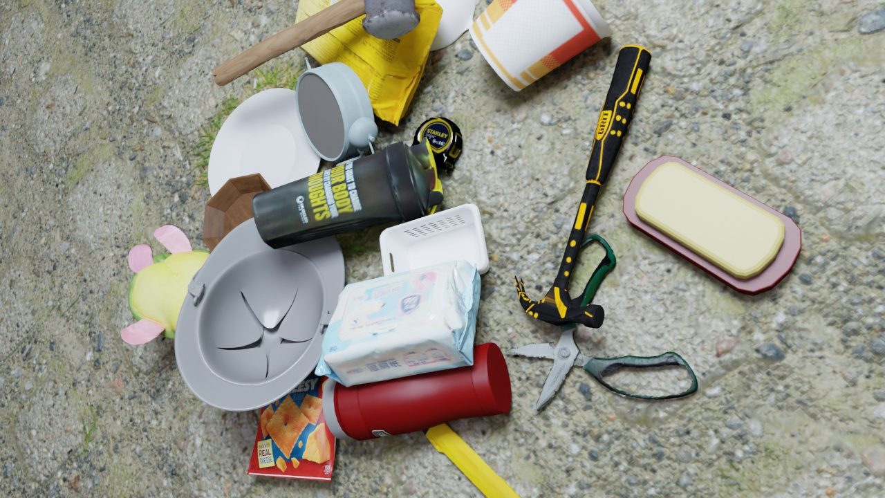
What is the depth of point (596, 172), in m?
0.667
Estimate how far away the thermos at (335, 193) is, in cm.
76.4
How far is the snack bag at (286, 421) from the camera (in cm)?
79.3
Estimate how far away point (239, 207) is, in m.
0.869
